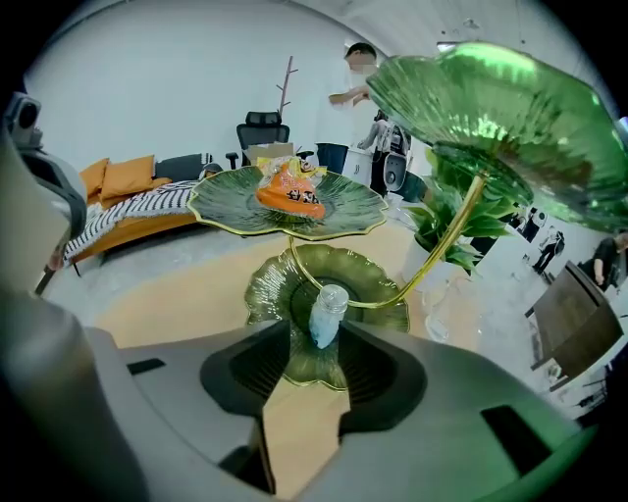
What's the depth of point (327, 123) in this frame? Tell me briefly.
The camera is separated from point (327, 123) by 163.1 centimeters.
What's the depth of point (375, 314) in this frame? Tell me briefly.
The camera is separated from point (375, 314) by 20.9 centimeters.
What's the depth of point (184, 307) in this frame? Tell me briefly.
The camera is separated from point (184, 307) by 19.3 centimeters.
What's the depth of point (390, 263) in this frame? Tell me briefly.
The camera is separated from point (390, 263) by 35.7 centimeters.
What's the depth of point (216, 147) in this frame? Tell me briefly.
The camera is separated from point (216, 147) by 120.9 centimeters.
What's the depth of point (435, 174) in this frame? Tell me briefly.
The camera is separated from point (435, 174) by 22.1 centimeters.
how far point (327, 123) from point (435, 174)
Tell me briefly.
The direct distance between point (327, 123) and point (435, 174) works out to 209.8 centimeters.
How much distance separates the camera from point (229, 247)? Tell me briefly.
Point (229, 247) appears at a camera distance of 105.2 centimeters.
